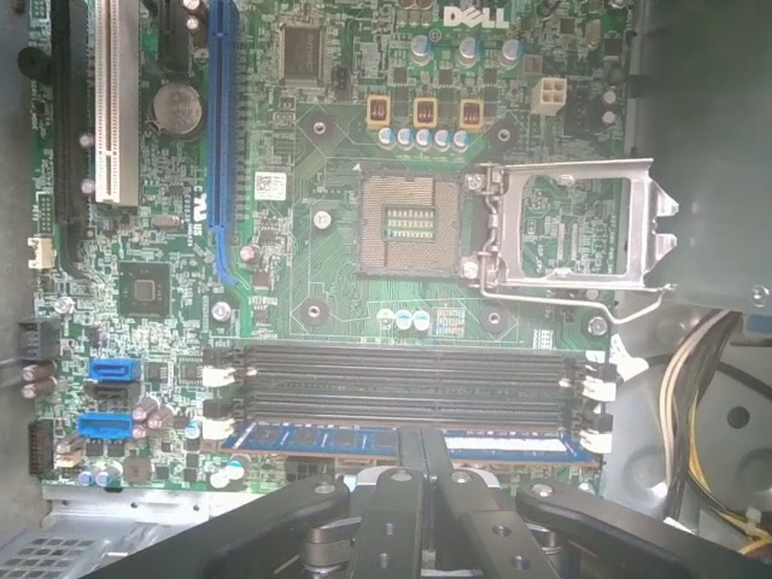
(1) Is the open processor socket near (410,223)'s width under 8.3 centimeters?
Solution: yes
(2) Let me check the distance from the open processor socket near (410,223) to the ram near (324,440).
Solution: 9.2 centimeters
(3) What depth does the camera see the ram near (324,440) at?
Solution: 18.3 centimeters
